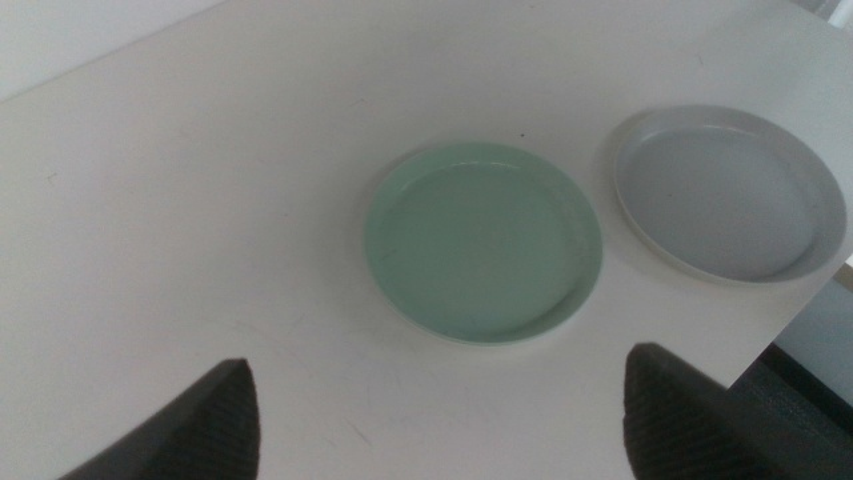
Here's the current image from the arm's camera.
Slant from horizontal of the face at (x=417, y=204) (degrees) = 1
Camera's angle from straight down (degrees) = 34
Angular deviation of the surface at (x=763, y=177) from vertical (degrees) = 90
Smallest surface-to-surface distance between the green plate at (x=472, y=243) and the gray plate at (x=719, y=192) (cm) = 3.5
